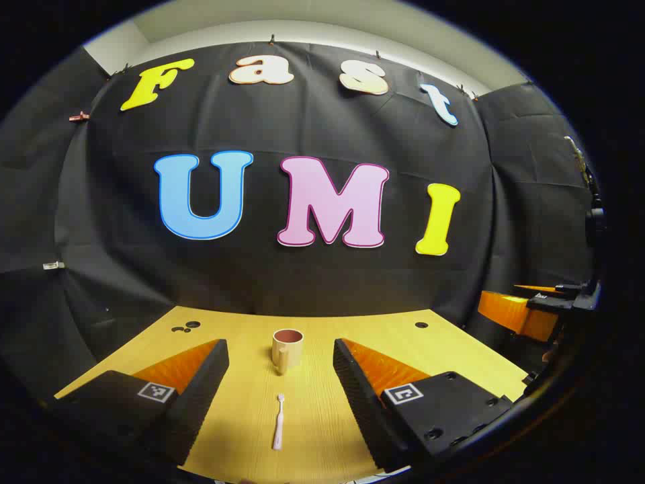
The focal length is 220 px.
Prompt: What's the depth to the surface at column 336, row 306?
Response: About 76.6 centimeters from the camera.

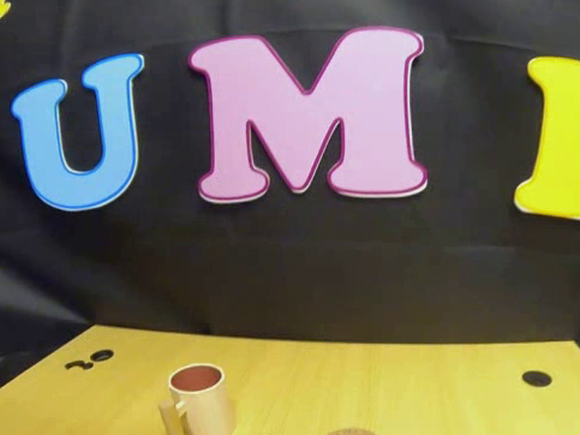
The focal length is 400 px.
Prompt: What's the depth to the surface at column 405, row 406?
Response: About 48.6 centimeters from the camera.

